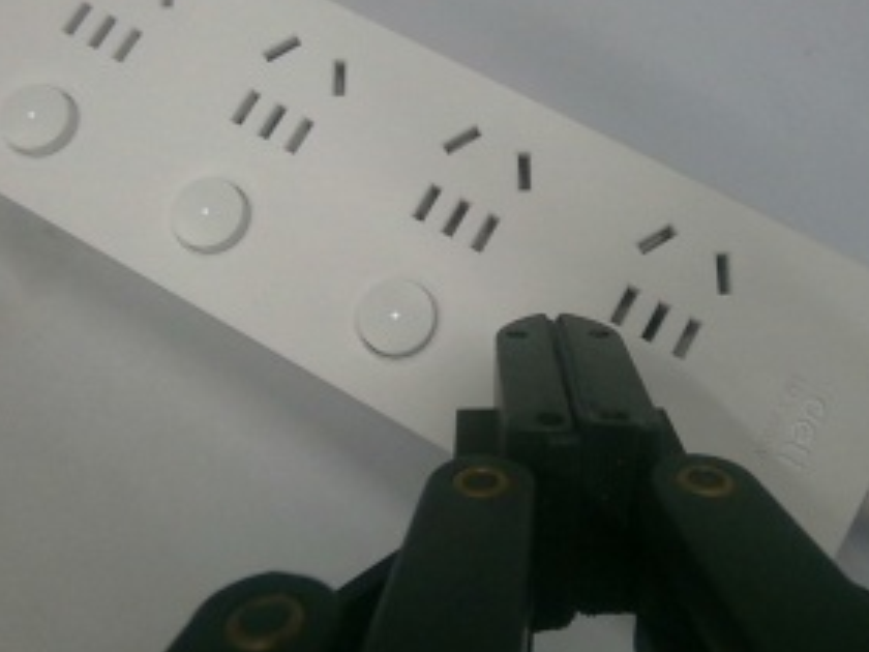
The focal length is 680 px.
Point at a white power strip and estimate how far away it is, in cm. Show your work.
Pixel: (293, 175)
Edge pixels: (336, 385), (487, 82)
Apparent size = sqrt((487 - 336)**2 + (385 - 82)**2) = 339 px
Real size ~ 6.5 cm
Depth = focal length * real size / apparent size = 680 * 6.5 / 339 = 13.0 cm
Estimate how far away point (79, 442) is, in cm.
15.3
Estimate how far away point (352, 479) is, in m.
0.150
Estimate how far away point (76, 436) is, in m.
0.153
